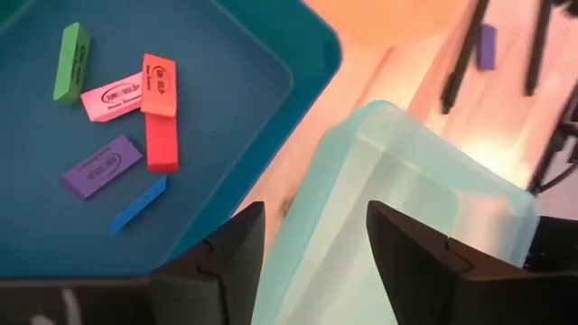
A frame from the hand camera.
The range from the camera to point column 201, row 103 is 21.9 centimeters.
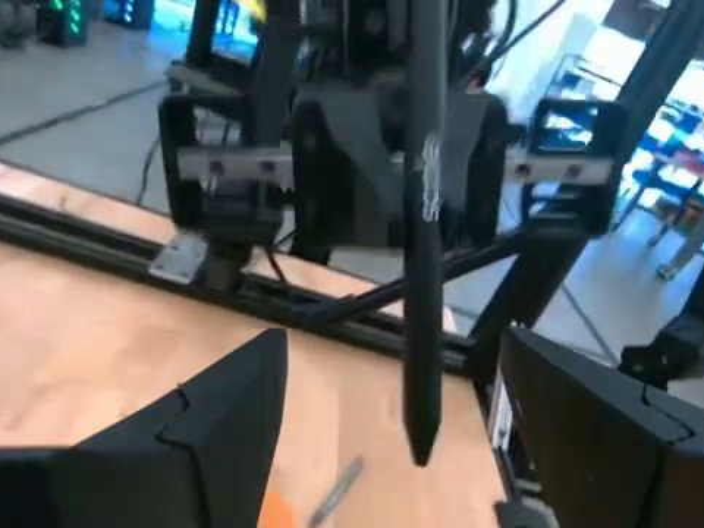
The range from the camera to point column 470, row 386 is 62.8 centimeters.
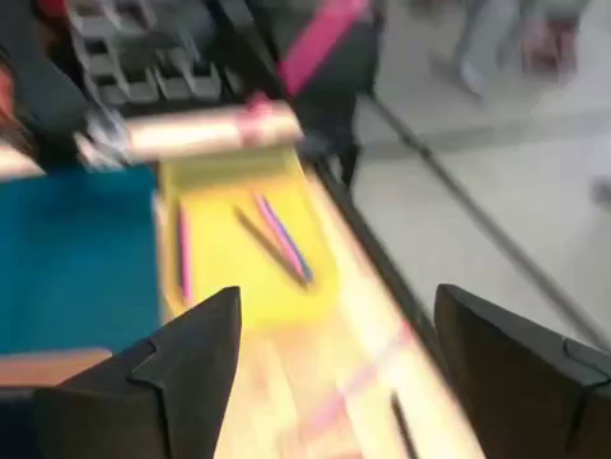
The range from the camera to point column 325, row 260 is 54.5 centimeters.
